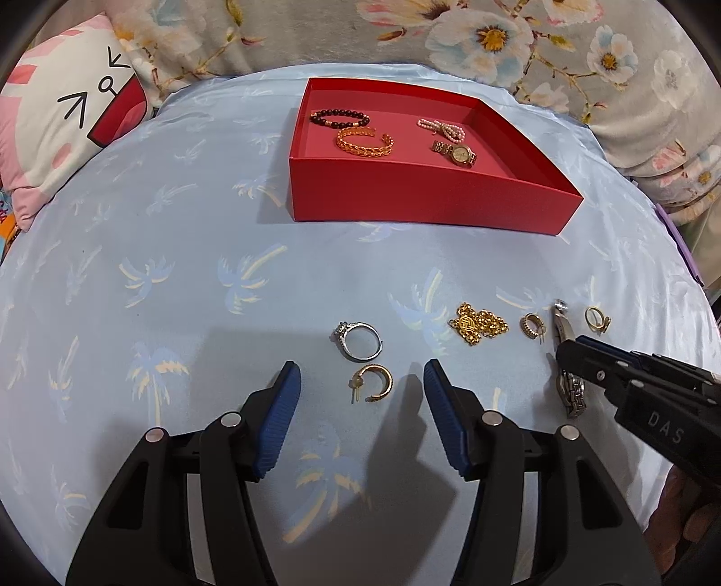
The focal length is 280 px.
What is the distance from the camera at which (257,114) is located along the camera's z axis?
0.979 feet

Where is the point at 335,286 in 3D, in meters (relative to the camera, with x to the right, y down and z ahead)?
(-0.014, -0.003, 0.157)

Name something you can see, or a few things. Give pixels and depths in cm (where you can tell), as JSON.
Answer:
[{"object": "silver ring", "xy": [358, 341]}, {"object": "gold hoop earring", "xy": [376, 383]}, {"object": "dark bead bracelet", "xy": [339, 118]}, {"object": "pearl strand", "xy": [440, 128]}, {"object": "gold watch", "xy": [454, 153], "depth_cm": 25.2}, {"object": "heaped gold chain", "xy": [477, 323]}]

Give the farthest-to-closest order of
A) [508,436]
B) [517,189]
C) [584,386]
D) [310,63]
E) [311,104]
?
[310,63] > [311,104] > [517,189] > [584,386] > [508,436]

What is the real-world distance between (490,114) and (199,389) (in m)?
0.42

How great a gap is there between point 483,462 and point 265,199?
20.9 centimetres

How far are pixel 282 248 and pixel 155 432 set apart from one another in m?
0.13

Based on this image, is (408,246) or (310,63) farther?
(310,63)

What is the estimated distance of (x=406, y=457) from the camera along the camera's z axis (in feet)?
0.35

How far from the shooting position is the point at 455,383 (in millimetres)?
130

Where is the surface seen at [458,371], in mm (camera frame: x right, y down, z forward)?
(51, 41, 134)

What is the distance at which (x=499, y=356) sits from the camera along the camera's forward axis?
0.14 metres

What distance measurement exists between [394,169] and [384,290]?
0.07 meters

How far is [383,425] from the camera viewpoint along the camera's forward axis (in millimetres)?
116

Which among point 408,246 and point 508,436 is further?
point 408,246

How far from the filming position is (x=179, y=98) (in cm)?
36.0

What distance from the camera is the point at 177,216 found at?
178 millimetres

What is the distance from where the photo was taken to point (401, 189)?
167 millimetres
